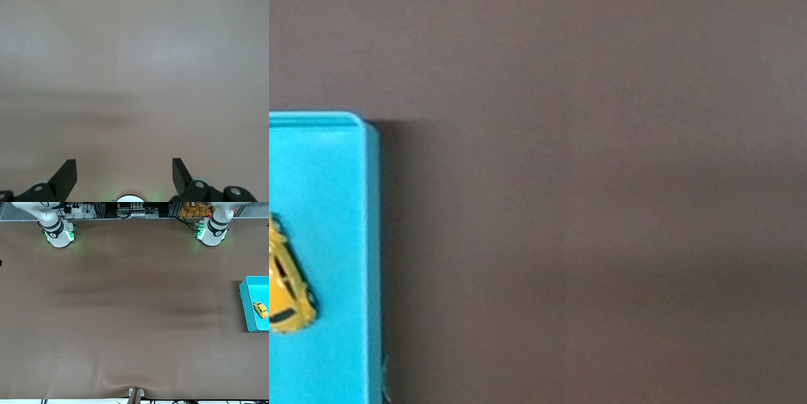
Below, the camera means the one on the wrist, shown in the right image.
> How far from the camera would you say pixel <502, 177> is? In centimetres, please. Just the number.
59.7
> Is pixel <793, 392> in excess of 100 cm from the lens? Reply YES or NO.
NO
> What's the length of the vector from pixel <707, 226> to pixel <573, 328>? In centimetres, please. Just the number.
14.2
